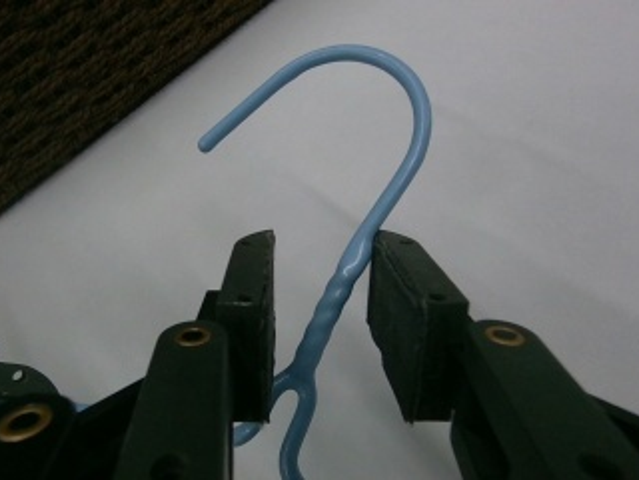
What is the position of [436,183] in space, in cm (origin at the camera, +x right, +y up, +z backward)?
(4.5, 2.2, -17.4)

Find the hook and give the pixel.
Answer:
(422, 117)

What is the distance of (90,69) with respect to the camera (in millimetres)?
226

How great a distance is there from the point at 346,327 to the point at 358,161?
2.95 inches

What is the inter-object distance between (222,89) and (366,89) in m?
0.085

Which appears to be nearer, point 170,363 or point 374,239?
point 170,363

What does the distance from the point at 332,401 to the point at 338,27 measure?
0.657 ft

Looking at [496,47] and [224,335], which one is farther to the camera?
[496,47]

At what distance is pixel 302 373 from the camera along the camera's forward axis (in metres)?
0.095

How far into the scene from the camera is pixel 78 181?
0.237m

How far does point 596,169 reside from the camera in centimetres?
16.0

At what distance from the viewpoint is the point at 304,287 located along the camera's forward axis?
0.542 feet

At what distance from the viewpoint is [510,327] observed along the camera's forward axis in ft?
0.243

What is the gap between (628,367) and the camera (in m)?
0.127

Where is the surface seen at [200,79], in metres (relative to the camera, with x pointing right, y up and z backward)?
(-0.071, 0.096, -0.255)

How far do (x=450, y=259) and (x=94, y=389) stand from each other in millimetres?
145

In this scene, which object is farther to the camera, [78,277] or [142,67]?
[142,67]

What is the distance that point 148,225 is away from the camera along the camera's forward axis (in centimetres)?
20.4
